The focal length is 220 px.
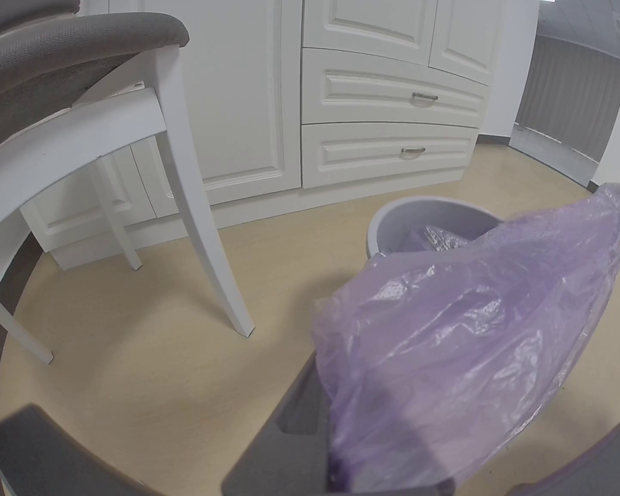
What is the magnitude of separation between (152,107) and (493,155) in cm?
203.7

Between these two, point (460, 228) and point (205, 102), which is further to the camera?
point (205, 102)

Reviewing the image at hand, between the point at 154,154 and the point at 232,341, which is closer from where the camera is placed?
the point at 232,341

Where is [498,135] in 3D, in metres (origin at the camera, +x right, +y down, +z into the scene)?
(1.815, -1.087, 1.547)

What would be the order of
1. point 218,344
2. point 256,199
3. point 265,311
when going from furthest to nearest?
point 256,199 → point 265,311 → point 218,344

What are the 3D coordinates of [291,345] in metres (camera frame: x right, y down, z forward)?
(-0.034, 0.169, 0.374)

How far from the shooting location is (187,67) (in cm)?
33.9

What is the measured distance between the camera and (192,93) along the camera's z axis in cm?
37.8

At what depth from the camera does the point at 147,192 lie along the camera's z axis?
473 millimetres

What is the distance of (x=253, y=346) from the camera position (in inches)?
14.69

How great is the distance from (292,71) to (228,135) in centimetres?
20.5

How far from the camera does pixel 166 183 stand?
0.486 m

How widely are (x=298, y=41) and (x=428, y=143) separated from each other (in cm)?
55.0

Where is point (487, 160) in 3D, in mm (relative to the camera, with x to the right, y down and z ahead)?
(1198, -586, 1165)

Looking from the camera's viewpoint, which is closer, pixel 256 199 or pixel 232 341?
pixel 232 341

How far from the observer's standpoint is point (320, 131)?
20.95 inches

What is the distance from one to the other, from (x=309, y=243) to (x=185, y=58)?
50.5 cm

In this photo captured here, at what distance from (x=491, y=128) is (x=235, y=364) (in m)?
2.446

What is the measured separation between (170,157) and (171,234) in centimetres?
47.9

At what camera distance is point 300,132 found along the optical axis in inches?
20.47

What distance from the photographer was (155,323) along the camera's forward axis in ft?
1.304

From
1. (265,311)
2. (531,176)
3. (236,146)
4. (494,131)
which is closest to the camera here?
(265,311)

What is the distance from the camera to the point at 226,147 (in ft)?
1.585
